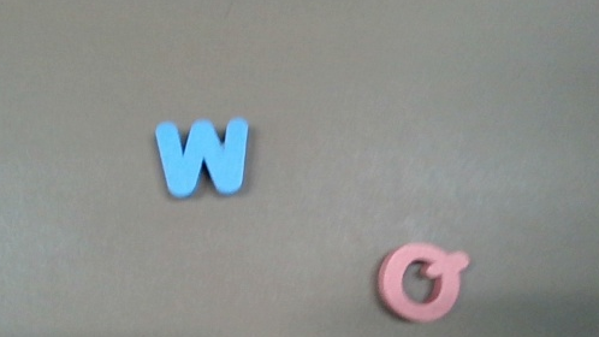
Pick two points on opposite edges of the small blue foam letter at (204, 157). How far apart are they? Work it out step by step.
Actual size: about 3.5 cm
Opposite edges: (162, 160), (246, 155)
Apparent size = sqrt((246 - 162)^2 + (160 - 155)^2) = 84 px
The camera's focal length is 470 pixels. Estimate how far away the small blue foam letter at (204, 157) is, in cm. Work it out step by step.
Depth = focal length * actual size / apparent size = 470 * 3.5 / 84 = 19.6 cm
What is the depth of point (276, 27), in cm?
21.3
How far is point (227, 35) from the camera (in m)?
0.211
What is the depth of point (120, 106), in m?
0.203
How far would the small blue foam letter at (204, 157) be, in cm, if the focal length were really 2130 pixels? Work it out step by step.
Depth = focal length * actual size / apparent size = 2130 * 3.5 / 84 = 88.8 cm
